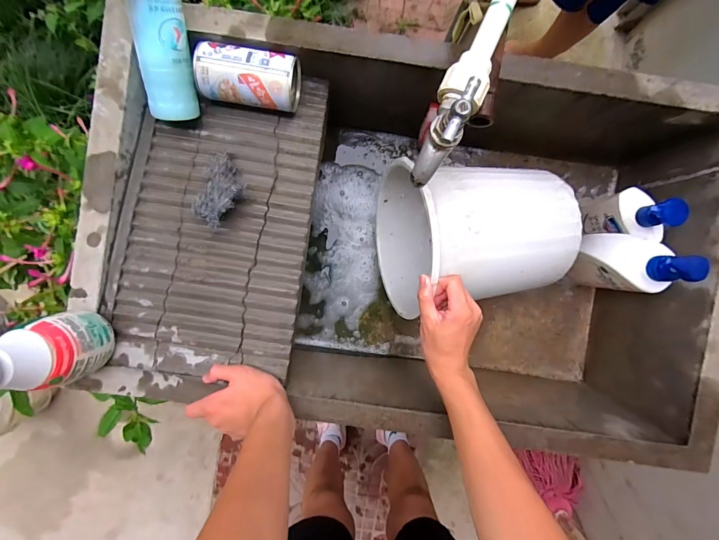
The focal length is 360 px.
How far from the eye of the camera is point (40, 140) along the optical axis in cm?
55.0

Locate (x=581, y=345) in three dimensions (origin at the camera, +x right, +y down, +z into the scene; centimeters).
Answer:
(42.1, 14.3, 68.9)

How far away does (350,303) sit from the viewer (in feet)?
2.226

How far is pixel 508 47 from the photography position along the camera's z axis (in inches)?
49.80

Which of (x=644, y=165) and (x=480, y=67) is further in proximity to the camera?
(x=644, y=165)

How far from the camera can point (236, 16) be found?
45.5 cm

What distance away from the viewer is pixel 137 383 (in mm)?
466

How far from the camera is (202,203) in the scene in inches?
17.95

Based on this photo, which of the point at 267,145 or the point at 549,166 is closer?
the point at 267,145

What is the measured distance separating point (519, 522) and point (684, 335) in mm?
378

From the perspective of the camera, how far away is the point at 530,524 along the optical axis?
1.058 feet

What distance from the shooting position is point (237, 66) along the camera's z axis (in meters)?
0.444

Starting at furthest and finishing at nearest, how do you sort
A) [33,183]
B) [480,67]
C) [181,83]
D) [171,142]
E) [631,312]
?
[33,183]
[631,312]
[171,142]
[181,83]
[480,67]

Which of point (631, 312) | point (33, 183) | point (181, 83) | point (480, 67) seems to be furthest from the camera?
point (33, 183)

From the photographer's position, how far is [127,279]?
1.571 ft

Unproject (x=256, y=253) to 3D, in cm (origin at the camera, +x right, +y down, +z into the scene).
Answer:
(-13.8, -2.2, 48.7)

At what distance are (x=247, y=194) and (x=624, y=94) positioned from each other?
504 mm

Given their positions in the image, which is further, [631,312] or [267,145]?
[631,312]

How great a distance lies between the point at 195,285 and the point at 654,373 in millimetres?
671

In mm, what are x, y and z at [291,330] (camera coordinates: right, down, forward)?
(-91, 81, 483)

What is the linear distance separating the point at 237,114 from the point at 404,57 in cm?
23.8

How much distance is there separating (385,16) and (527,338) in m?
1.261

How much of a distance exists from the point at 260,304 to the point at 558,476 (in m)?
1.212
